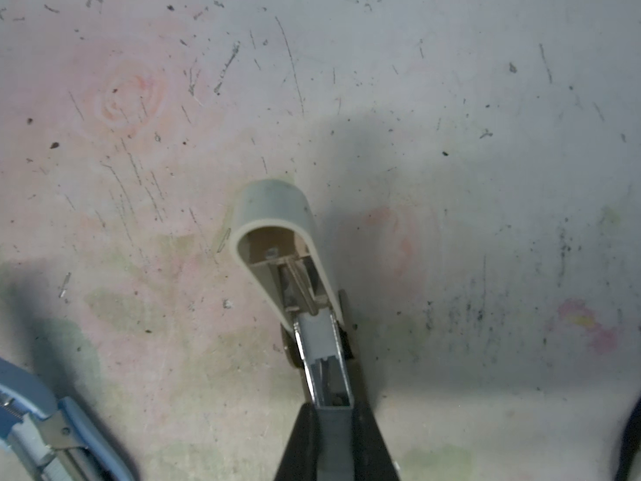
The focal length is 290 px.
Estimate the distance between the camera and the spot at [606, 294].
a: 0.24 metres
b: 0.12 metres

b

From this vantage point, how far off is the spot at [379, 415]?
a: 0.13 metres
b: 0.07 metres
c: 0.04 metres

a

Which is the far one, the spot at [17, 35] or the spot at [344, 62]?
a: the spot at [17, 35]
b: the spot at [344, 62]

a

Could you estimate how far the spot at [75, 468] is from the camera?
a: 1.35 metres
b: 0.13 metres
c: 0.29 metres
d: 0.62 metres

b

What's the depth to the spot at [52, 169]?
a: 0.16 metres
b: 0.26 metres

a

